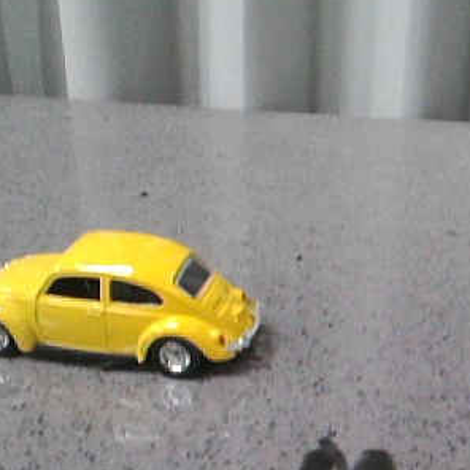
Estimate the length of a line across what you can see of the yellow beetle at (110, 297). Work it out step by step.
Physical size ≈ 4.7 cm
Edges: (104, 353), (118, 232)
Size in pixels = √((118 - 104)² + (353 - 232)²) = 122 px
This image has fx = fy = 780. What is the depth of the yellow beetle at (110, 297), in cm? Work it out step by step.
Depth = focal length · physical size / size in pixels = 780 · 4.7 / 122 = 30.0 cm
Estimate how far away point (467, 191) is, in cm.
48.7
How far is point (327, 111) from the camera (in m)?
0.664
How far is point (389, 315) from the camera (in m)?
0.335
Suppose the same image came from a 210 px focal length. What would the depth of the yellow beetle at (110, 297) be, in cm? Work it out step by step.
Depth = focal length · physical size / size in pixels = 210 · 4.7 / 122 = 8.1 cm
